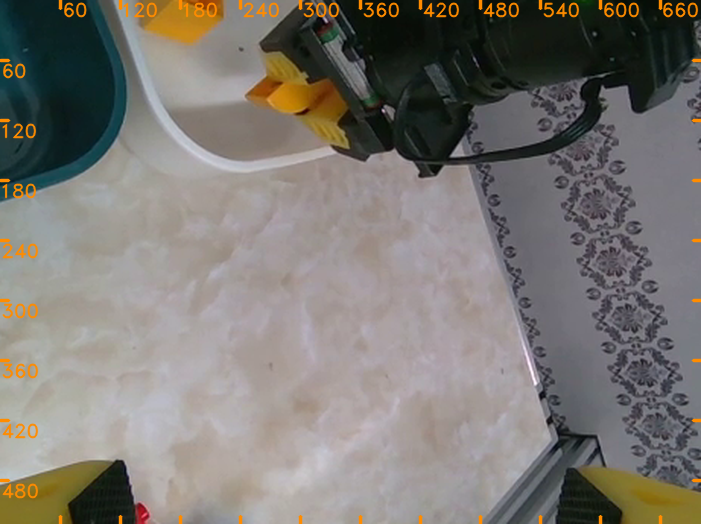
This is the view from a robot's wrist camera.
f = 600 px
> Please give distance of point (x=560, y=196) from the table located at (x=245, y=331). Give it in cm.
38.0 cm
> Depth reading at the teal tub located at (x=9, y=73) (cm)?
29.5 cm
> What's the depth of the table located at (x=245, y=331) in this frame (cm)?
37.1 cm
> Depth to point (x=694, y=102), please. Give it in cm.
50.8 cm
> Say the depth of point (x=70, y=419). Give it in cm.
29.2 cm
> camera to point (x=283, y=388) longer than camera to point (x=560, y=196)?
nope
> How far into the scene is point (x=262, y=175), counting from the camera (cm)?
40.0 cm
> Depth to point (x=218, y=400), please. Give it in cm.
35.1 cm
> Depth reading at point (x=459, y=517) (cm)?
48.3 cm
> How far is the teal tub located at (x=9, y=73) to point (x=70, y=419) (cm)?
17.6 cm
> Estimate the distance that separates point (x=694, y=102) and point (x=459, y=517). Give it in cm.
39.8 cm
